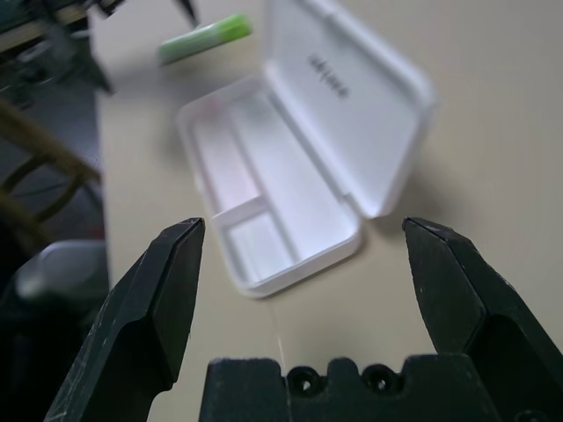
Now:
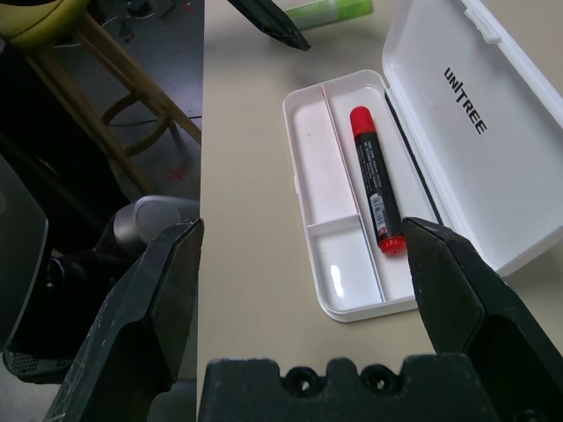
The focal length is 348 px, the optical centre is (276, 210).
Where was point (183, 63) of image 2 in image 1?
[90, 123]
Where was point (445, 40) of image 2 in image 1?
[302, 33]
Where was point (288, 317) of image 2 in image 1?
[208, 307]
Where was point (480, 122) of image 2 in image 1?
[343, 90]
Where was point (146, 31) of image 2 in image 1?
[45, 96]
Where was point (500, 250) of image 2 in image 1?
[377, 189]
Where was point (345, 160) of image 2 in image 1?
[242, 154]
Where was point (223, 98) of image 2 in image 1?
[120, 124]
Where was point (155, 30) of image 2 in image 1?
[55, 94]
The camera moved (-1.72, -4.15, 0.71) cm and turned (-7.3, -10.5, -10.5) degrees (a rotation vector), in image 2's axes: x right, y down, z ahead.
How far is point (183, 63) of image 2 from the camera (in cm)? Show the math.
Match in image 1: (90, 123)
Lens distortion: small
With the camera's turn undone = (90, 123) rotated by (7.3, 10.5, 10.5) degrees = (181, 56)
Parallax in y = 56 - 63 = -7 px, too small to triangulate
Depth ≈ 173.4 cm
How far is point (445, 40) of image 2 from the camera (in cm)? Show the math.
Match in image 1: (302, 33)
Lens distortion: small
With the camera's turn undone = (302, 33) rotated by (7.3, 10.5, 10.5) degrees = (413, -21)
Parallax in y = -21 - 40 = -61 px
Pixels from centre = -21 - 210 = -231 px
Depth = (focal length · move down - pixels from centre · move ahead) / parallax = (348 · (-4.15) - (-231) · 0.71) / (-61) = (-1444.2 - (-164.01)) / (-61) = -1280.19 / (-61) = 21.0 cm
